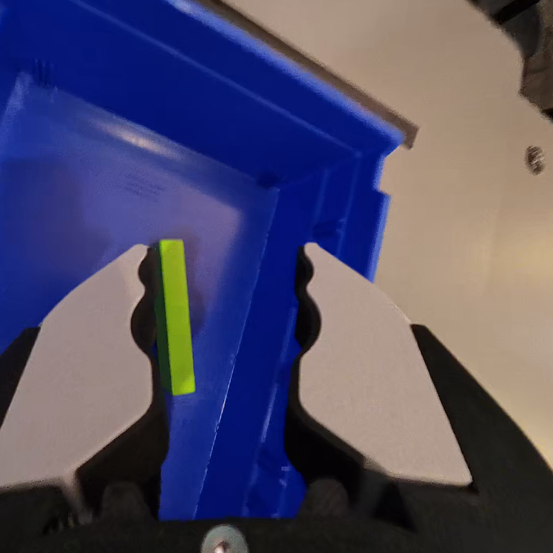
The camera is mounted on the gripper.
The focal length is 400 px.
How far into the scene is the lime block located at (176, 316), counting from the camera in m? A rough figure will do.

0.23 meters

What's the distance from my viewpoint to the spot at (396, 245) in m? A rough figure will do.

0.37 meters

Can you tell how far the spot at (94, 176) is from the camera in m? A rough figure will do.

0.23 meters

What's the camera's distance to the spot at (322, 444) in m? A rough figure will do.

0.07 meters

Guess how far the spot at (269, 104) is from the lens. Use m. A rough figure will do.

0.21 meters

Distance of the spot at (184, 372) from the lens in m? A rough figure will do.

0.23 meters

